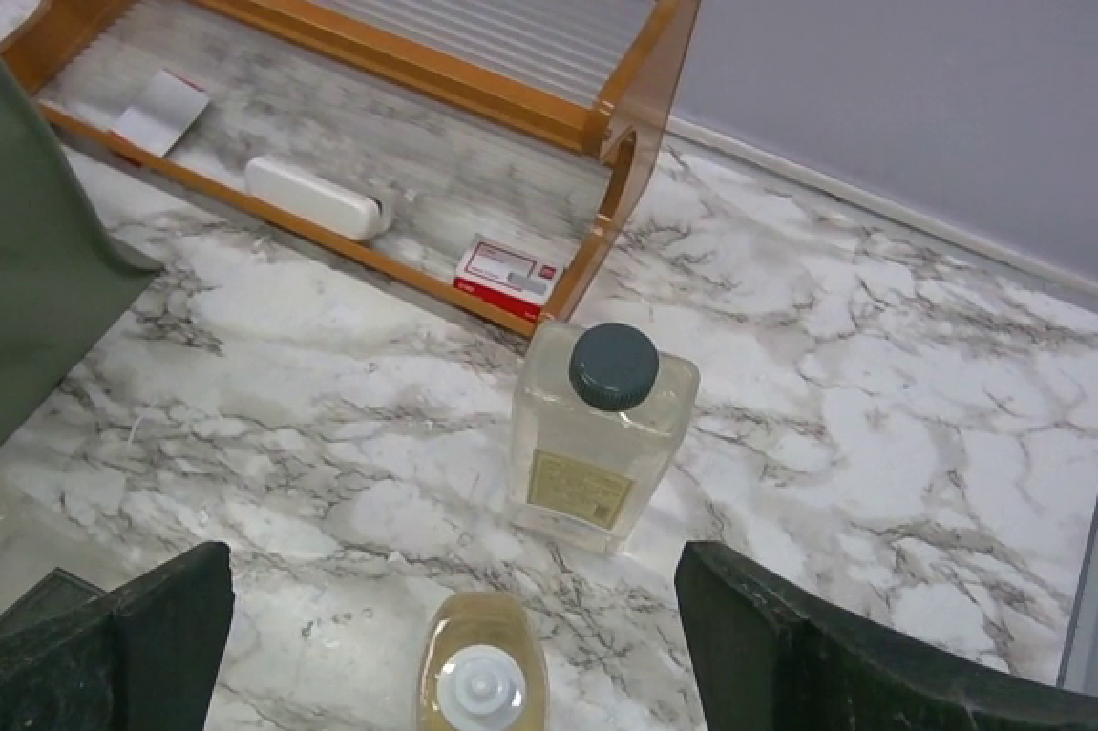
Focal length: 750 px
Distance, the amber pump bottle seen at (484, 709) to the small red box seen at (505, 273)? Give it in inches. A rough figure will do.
Roughly 13 inches.
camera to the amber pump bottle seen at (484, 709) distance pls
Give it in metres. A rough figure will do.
Roughly 0.25 metres.
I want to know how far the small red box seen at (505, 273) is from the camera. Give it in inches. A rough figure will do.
Roughly 20 inches.
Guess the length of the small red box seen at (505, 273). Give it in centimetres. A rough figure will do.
Roughly 7 centimetres.
